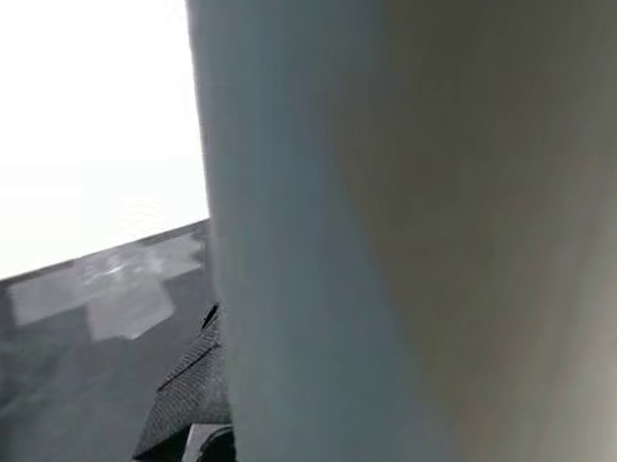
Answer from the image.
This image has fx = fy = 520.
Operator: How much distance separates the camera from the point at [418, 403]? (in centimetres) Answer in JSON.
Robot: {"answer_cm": 5.1}
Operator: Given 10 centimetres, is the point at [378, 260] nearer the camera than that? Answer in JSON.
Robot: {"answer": true}
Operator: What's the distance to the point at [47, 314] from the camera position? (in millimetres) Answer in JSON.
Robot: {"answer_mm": 386}
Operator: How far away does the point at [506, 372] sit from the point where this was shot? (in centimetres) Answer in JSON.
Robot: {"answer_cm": 4.8}
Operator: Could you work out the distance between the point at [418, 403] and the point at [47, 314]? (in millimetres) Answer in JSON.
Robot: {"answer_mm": 392}
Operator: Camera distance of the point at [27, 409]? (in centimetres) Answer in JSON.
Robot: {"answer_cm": 31.6}
